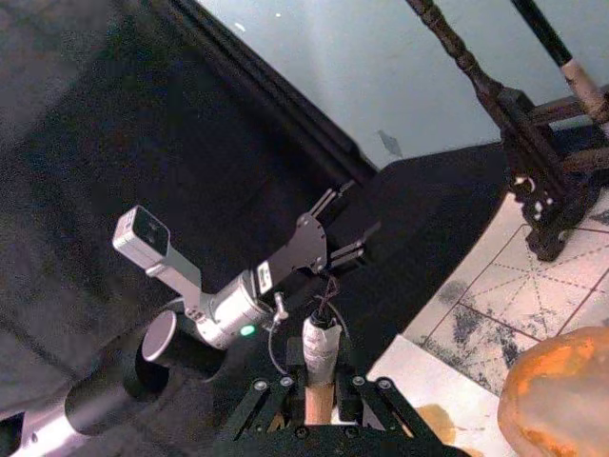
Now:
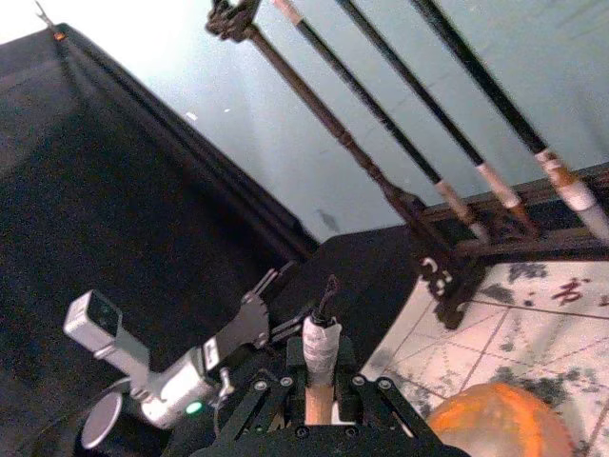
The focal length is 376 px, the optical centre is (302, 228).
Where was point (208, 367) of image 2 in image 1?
[262, 291]
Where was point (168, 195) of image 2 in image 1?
[219, 117]
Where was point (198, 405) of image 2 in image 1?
[252, 327]
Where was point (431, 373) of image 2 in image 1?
[518, 310]
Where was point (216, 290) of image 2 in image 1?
[269, 217]
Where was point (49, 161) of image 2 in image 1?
[100, 82]
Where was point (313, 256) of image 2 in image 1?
[370, 184]
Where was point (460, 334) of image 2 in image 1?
[559, 267]
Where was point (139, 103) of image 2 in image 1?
[185, 14]
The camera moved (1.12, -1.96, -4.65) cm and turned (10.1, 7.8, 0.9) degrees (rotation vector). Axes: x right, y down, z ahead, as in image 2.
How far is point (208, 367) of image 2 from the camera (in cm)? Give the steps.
In image 1: (262, 291)
Lens distortion: small
Without the rotation = (262, 291) rotated by (-10.1, -7.8, -0.9) degrees = (207, 366)
Shift in x = 207 - 208 = -1 px, too small to triangulate
Depth by eye ~ 39.9 cm
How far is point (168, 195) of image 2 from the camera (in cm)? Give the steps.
In image 1: (219, 117)
Lens distortion: small
Without the rotation = (219, 117) rotated by (-10.1, -7.8, -0.9) degrees = (166, 185)
Shift in y = 185 - 195 = -10 px
Pixels from centre = 185 - 228 = -43 px
Depth = (focal length * move down - pixels from centre * move ahead) / shift = (376 * (-1.96) - (-43) * (-4.65)) / (-10) = (-736.96 - 199.95) / (-10) = -936.91 / (-10) = 93.7 cm
